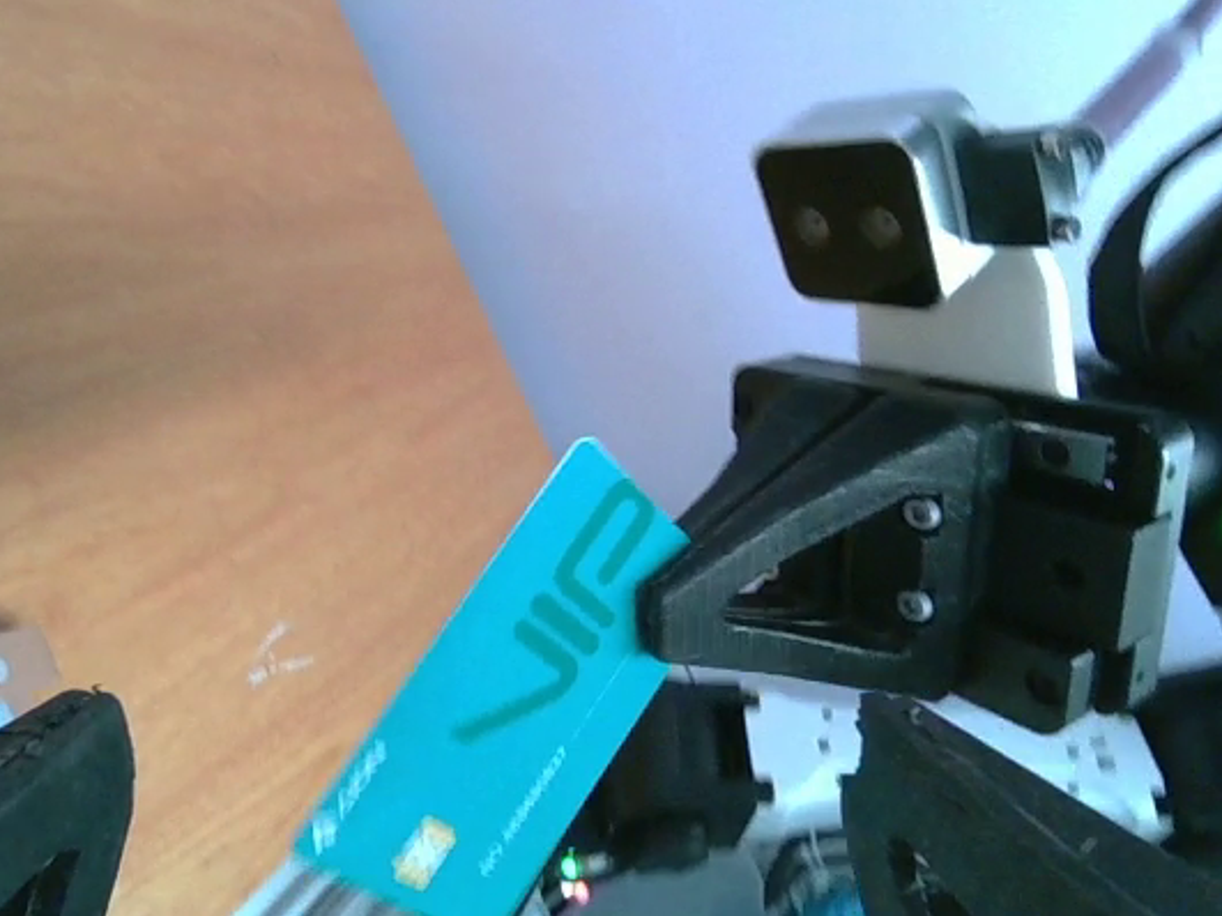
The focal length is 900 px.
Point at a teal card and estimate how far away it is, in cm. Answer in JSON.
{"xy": [449, 811], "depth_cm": 15.7}
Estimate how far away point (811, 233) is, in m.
0.21
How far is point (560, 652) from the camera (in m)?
0.17
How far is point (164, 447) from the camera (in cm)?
42.0
